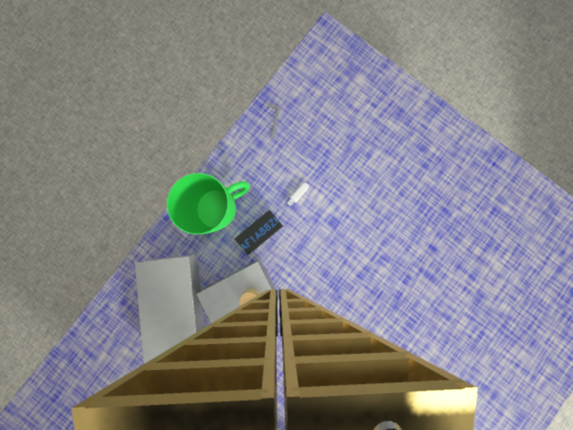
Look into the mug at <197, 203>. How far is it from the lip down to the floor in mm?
107
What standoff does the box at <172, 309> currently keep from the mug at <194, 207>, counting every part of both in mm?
49
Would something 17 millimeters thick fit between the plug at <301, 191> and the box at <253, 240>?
yes
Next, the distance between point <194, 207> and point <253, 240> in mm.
129
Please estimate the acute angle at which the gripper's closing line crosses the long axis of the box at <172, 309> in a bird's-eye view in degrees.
85
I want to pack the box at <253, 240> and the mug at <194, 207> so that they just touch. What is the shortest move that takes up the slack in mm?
26
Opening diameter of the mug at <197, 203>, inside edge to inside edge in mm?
89
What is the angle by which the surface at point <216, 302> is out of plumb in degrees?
90
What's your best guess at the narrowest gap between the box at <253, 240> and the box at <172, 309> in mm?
81
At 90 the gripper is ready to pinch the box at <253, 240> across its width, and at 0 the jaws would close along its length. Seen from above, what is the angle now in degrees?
38
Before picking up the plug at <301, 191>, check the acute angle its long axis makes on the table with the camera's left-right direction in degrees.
48
